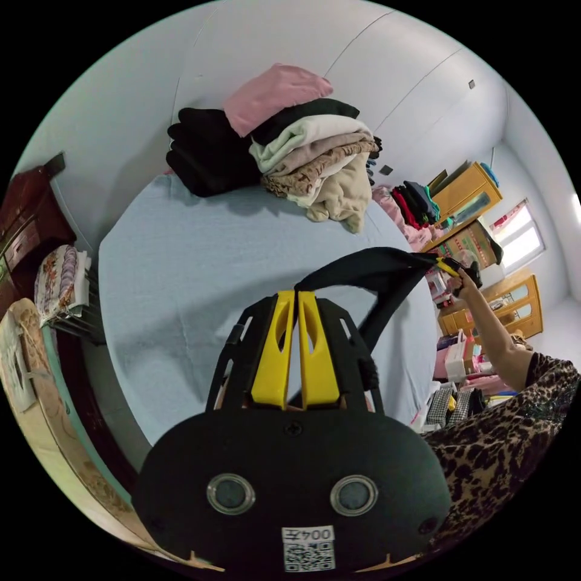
[INFO] extra depth of the spot at (341, 240) over the spot at (193, 232): 277mm
[INFO] the spot at (190, 238) distance from lens: 444mm
[INFO] the spot at (229, 282) z-depth: 455mm
[INFO] closer to camera (the spot at (398, 328) vs the spot at (190, 396)): the spot at (190, 396)
